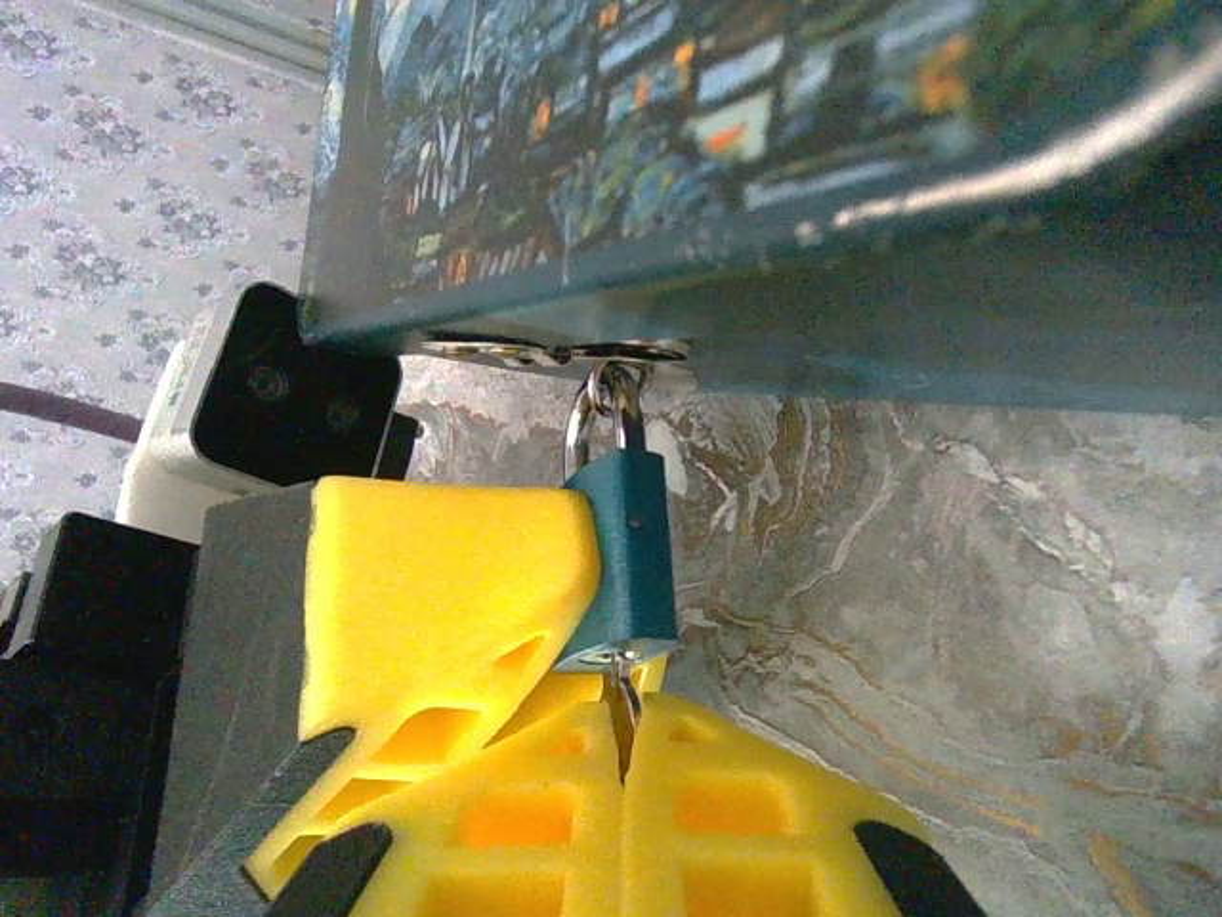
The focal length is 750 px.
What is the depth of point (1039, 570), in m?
0.095
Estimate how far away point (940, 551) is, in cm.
10.8
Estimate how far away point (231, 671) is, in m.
0.095
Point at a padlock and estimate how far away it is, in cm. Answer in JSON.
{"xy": [631, 625], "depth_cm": 8.9}
